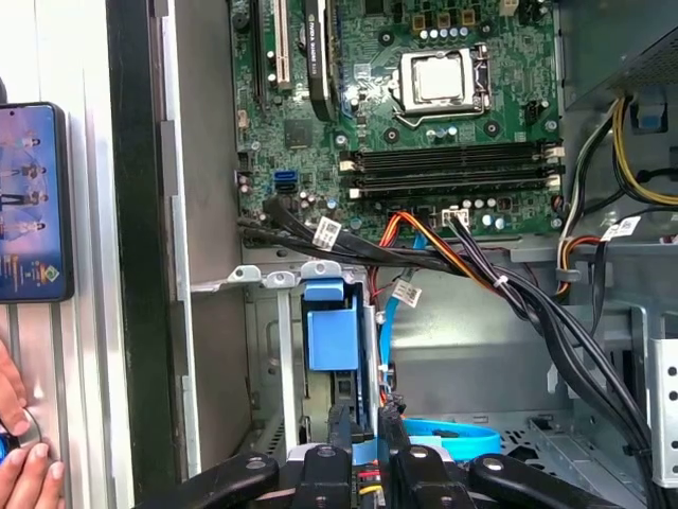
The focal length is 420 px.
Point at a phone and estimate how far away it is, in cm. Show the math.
Pixel: (32, 203)
Edges: (37, 103), (37, 301)
Span in pixels = 301 - 103 = 198 px
Real span ~ 16.5 cm
Distance = focal length * real span / span in pixels = 420 * 16.5 / 198 = 35.0 cm
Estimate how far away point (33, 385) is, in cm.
36.2
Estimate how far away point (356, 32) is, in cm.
32.1
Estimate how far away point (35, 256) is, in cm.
34.8
